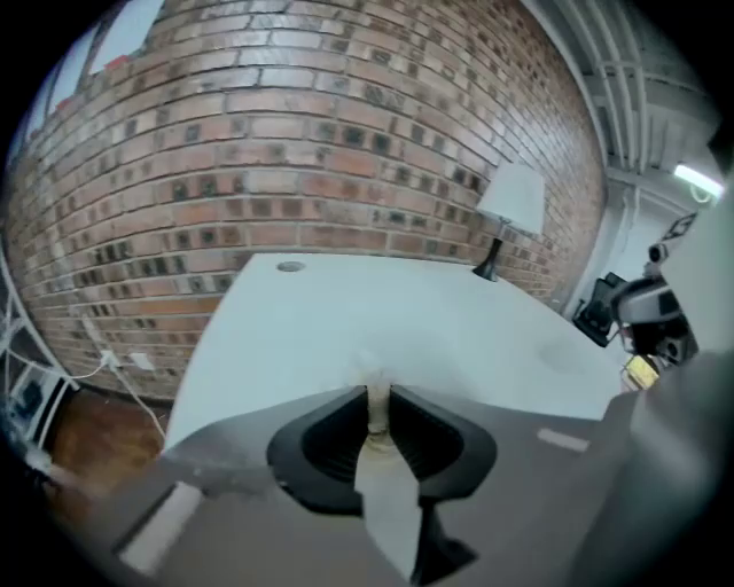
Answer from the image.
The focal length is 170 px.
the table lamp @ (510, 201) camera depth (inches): 14.1
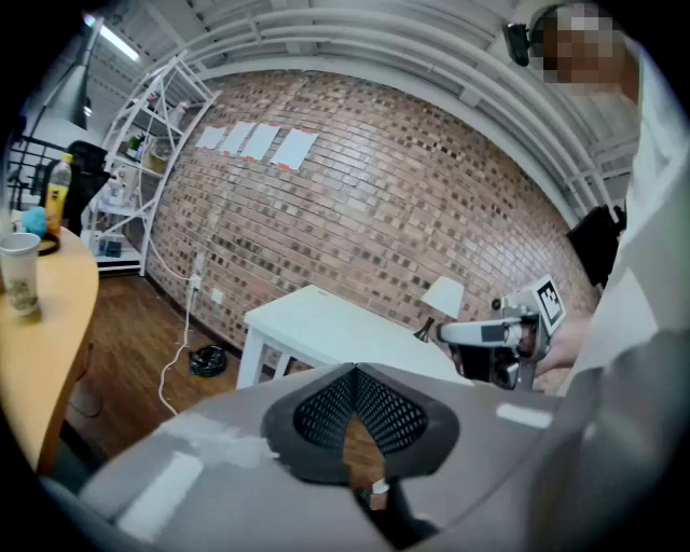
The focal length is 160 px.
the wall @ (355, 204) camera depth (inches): 34.9
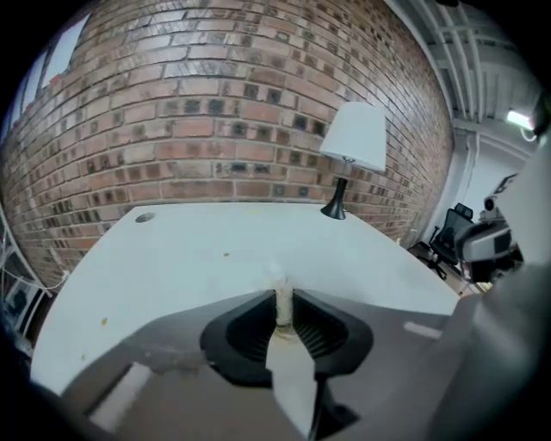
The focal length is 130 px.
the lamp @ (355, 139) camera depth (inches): 10.9
